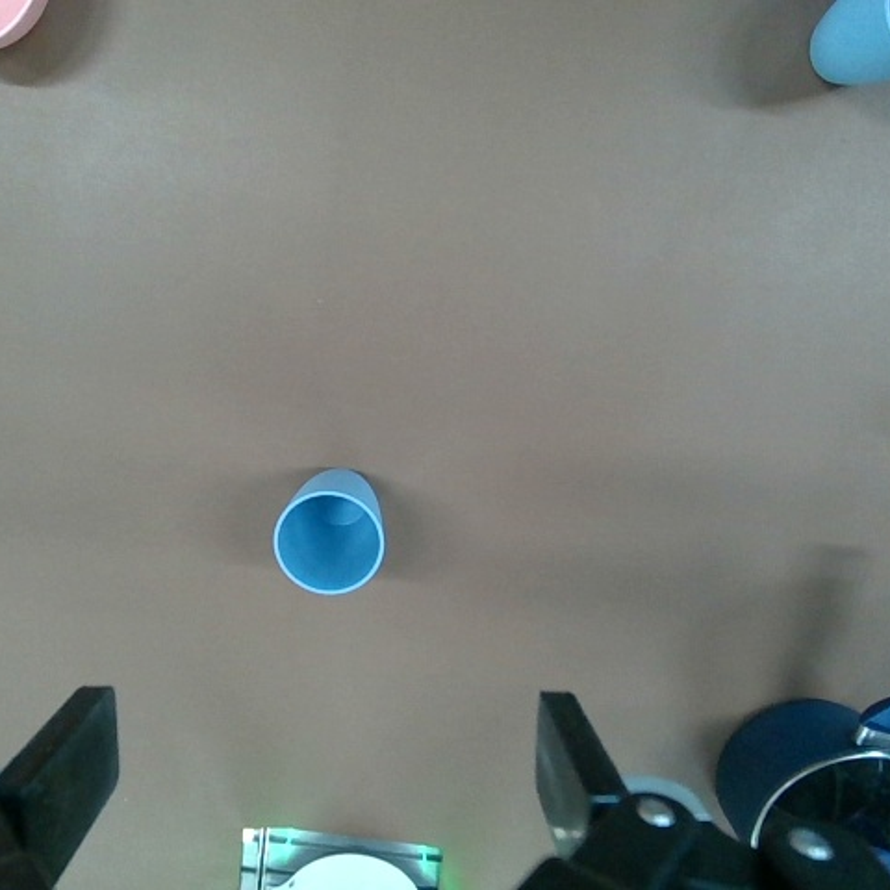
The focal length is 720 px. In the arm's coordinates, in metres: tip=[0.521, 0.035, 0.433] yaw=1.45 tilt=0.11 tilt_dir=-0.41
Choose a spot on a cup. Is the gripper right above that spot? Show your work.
Cup: pixel (329, 533)
Going straight down, the gripper lands at: (379, 403)
Offset right in the image ≈ -0.042 m
Offset up in the image ≈ -0.104 m
Image right, in the arm's axes = (cos(yaw), sin(yaw)) = (cos(1.45), sin(1.45)) = (0.121, 0.993)
Image up, in the arm's axes = (-sin(yaw), cos(yaw)) = (-0.993, 0.121)
Move = offset right * image right + offset up * image up = -0.042 * (0.121, 0.993) + (-0.104) * (-0.993, 0.121) = (0.098, -0.054) m
Target = tip + move = (0.521, 0.035) + (0.098, -0.054) = (0.619, -0.019) m
Distance to move = sqrt(0.098^2 + (-0.054)^2) = 0.112 m
Lined up (within 0.02 m)? 0.112 >= 0.02, so no
